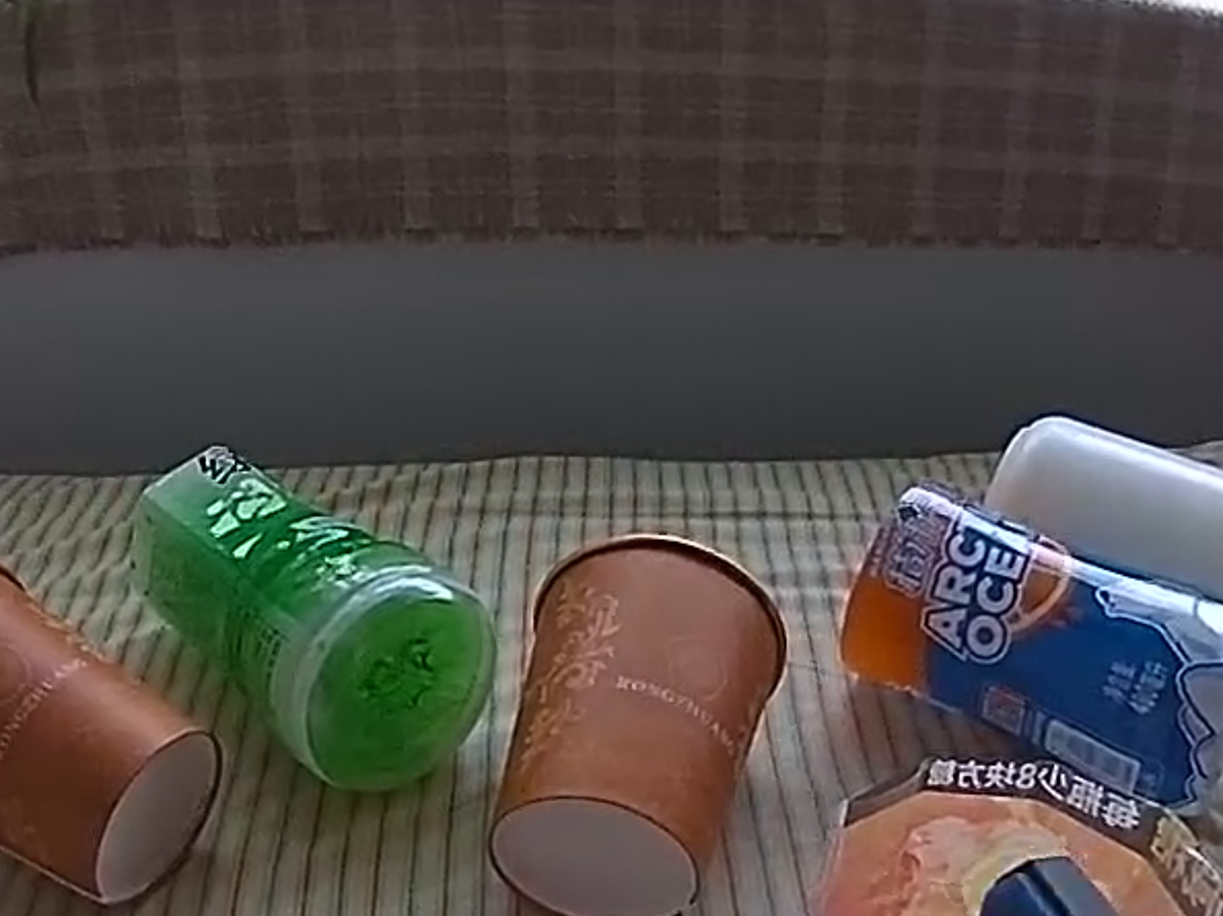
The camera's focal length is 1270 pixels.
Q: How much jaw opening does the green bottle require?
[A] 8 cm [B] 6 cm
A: [B] 6 cm
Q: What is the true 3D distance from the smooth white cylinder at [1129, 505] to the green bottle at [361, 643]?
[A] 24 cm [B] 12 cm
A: [A] 24 cm
